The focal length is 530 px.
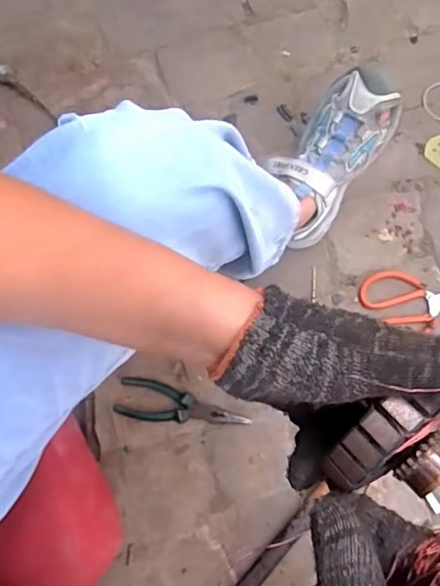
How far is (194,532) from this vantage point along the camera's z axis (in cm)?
70.4

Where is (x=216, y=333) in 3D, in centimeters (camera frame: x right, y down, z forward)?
(-0.1, 1.9, 24.0)

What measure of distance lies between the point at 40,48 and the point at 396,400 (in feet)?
2.892

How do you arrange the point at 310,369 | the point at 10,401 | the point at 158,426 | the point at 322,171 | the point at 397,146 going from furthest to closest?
1. the point at 397,146
2. the point at 158,426
3. the point at 322,171
4. the point at 10,401
5. the point at 310,369

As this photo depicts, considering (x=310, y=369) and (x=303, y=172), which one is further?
(x=303, y=172)

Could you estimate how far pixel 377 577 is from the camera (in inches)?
8.03

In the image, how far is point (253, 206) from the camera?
1.585ft

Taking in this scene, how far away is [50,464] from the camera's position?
1.775ft

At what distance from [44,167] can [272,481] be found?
0.543m

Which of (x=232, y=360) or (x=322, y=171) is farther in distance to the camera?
(x=322, y=171)

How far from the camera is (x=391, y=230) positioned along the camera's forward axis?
0.786 meters

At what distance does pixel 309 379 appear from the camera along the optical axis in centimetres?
22.5

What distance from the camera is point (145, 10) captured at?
89.6 cm

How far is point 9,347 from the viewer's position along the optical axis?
35.4 centimetres

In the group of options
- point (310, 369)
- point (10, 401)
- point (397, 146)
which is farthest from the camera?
point (397, 146)

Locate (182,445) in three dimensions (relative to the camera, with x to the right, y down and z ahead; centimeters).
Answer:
(-5.2, 21.6, 74.1)

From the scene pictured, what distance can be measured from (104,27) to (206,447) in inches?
27.17

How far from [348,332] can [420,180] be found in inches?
25.81

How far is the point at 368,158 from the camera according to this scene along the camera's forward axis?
2.223ft

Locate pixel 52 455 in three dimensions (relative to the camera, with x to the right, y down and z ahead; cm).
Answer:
(-17.4, 16.9, 55.1)

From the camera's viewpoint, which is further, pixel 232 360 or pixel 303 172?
pixel 303 172

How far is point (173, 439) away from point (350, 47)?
0.676 m

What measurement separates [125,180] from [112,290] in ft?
0.301
